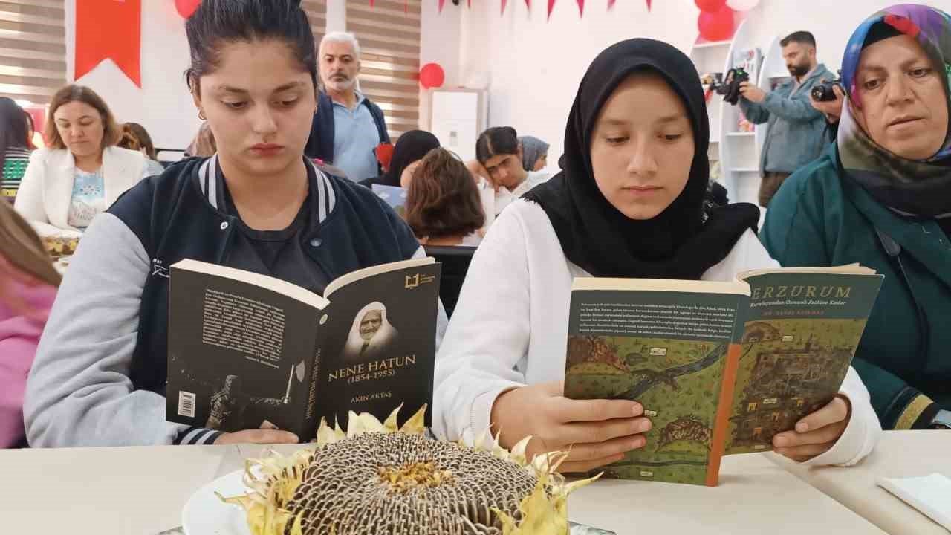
Operator: How far does the camera sit from the white sweatshirt?
Robot: 1.62 m
Operator: Need depth of the open book at (716,357) from the camera.
Robot: 1.27 m
Operator: Distance from camera to the black hijab at (610,226): does it exceed 1.2 m? (Y/N)
Robot: Y
Operator: Determine whether point (300,260) is positioned farther from the camera than point (594,460). (Y/N)
Robot: Y
Operator: Say the depth of point (907,230).
Robot: 1.90 m
Operator: Estimate, in the real 3D scene, the distance from the white sweatshirt at (536,328) to the open book at (716,357).
Robot: 0.39 m
Operator: Along the viewing direction, how far away is point (612,137)?
Robot: 1.55 m
